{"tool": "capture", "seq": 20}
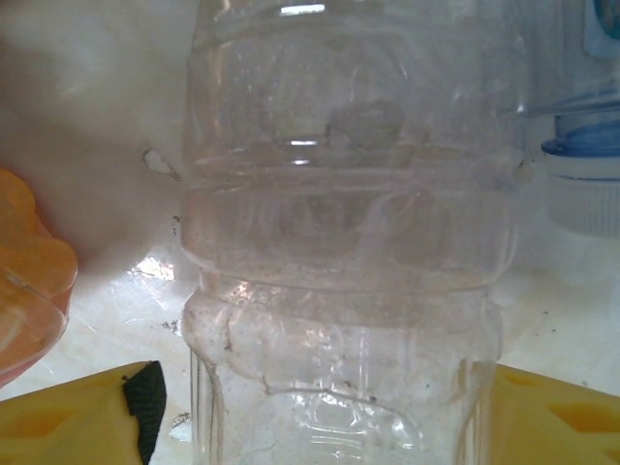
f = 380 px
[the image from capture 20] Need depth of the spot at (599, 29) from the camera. 98 millimetres.
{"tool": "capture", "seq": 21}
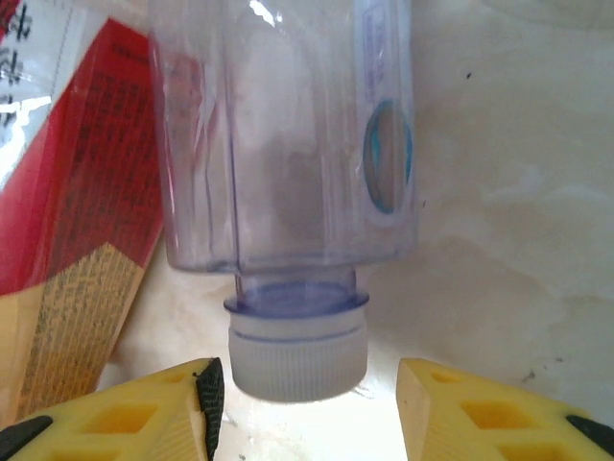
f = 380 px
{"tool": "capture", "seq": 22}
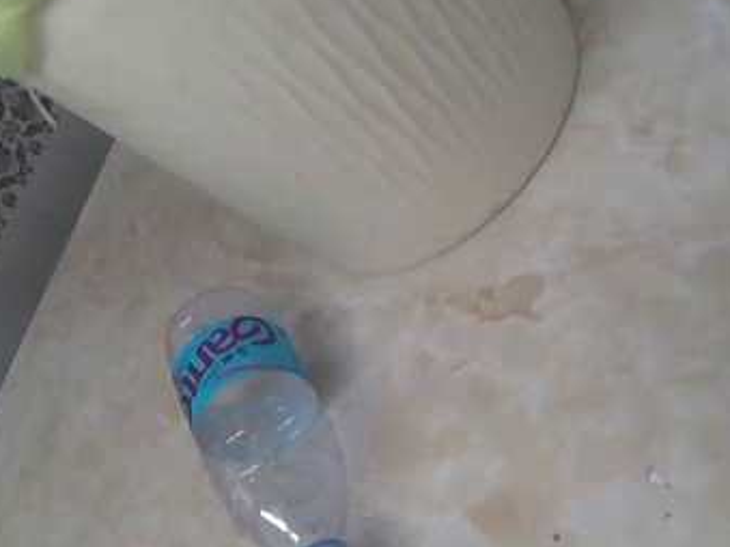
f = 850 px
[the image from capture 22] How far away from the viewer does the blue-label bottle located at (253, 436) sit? 427 millimetres.
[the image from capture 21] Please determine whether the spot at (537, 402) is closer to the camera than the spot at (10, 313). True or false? True.
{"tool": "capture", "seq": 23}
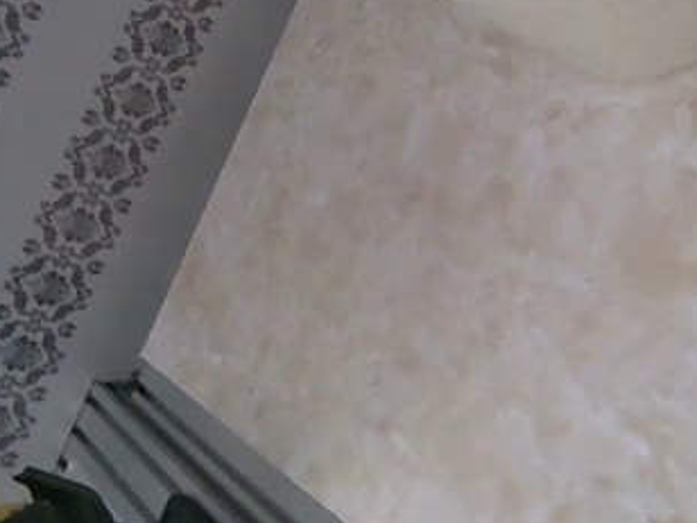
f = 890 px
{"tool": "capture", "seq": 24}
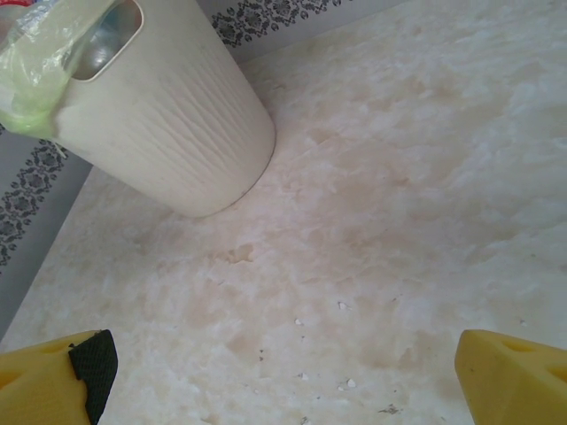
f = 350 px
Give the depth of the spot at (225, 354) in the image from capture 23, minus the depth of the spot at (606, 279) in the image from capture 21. 604 millimetres.
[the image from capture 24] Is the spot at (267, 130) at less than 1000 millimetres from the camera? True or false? True.
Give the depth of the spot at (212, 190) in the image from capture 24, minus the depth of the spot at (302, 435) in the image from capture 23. -112 millimetres.
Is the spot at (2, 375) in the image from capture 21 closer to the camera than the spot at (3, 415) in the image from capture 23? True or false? True.
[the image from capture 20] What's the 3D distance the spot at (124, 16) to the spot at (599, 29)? 122 millimetres.
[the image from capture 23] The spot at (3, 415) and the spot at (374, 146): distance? 418 millimetres.
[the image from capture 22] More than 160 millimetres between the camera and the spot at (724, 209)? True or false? True.
